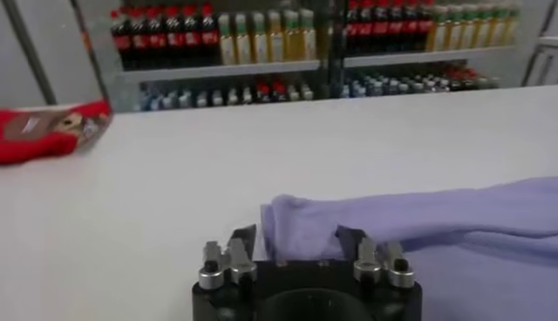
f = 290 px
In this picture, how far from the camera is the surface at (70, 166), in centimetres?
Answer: 38.1 centimetres.
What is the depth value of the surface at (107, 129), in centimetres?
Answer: 48.3 centimetres.
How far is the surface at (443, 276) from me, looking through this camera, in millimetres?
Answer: 222 millimetres.
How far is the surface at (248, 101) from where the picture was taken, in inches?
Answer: 52.8 inches.
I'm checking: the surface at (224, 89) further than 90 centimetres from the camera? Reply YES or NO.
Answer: YES.
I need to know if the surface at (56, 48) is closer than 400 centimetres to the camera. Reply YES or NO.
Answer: YES.
